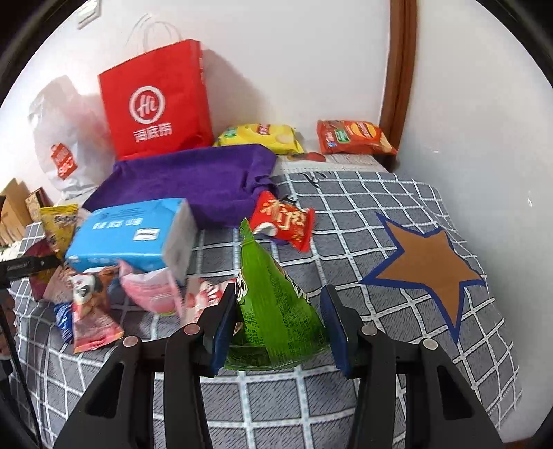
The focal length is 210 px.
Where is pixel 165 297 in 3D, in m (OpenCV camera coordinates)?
(-0.101, 0.055, 0.162)

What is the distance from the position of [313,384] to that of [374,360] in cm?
9.6

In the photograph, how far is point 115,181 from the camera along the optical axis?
338 millimetres

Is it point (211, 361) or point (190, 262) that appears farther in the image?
point (190, 262)

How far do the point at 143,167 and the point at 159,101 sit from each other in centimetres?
14.5

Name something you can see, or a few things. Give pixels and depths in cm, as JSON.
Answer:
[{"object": "green snack packet", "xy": [269, 303], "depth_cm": 9.2}, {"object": "yellow chip bag", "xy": [262, 136], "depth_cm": 41.8}, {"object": "brown star", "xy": [424, 265], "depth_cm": 20.7}, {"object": "red paper bag", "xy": [159, 103], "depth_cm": 31.2}, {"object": "orange chip bag", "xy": [353, 136], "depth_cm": 44.1}, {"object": "red snack packet", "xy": [283, 221], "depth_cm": 21.9}]

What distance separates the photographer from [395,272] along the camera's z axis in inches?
8.02

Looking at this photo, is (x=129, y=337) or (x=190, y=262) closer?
(x=129, y=337)

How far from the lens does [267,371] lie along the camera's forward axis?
0.446 ft

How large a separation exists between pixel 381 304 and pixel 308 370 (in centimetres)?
9.2

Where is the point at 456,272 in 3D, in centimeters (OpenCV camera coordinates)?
(21.5, 4.6, 19.3)

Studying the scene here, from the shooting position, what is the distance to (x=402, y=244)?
23.6 centimetres

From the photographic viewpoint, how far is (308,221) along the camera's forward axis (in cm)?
24.0

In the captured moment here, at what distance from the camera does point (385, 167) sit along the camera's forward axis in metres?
0.55

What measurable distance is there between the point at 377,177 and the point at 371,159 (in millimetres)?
126

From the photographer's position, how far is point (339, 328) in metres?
0.08

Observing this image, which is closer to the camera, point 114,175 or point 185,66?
point 185,66

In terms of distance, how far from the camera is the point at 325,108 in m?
0.47
